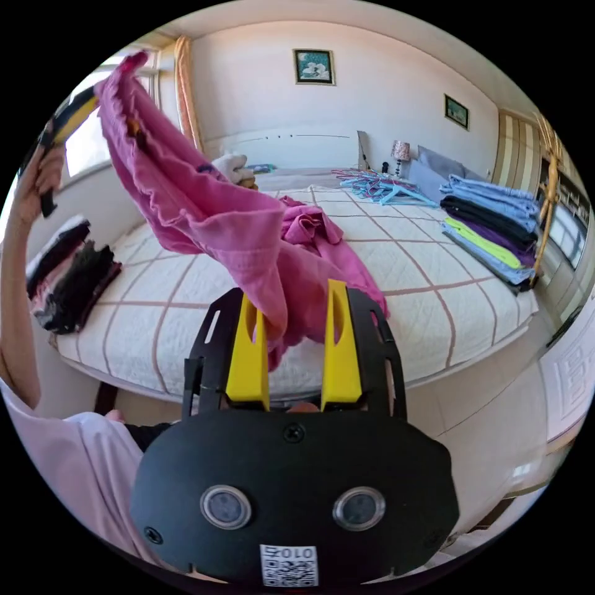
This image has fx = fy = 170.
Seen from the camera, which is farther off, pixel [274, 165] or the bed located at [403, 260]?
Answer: pixel [274, 165]
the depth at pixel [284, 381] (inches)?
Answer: 9.4 in
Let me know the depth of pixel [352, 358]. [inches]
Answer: 2.8 in
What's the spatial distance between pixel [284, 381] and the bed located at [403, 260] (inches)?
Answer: 14.1 in
